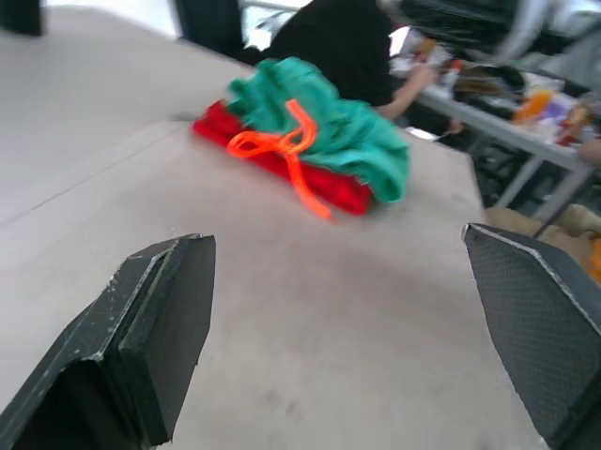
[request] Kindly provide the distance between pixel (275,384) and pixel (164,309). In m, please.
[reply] approx. 0.156 m
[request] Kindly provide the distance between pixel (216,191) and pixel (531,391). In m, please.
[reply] approx. 0.289 m
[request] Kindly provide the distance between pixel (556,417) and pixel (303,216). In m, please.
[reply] approx. 0.281 m
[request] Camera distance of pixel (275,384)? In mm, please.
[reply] approx. 201 mm
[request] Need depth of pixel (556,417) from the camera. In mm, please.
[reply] approx. 64 mm
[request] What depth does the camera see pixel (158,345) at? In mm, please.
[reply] approx. 62 mm
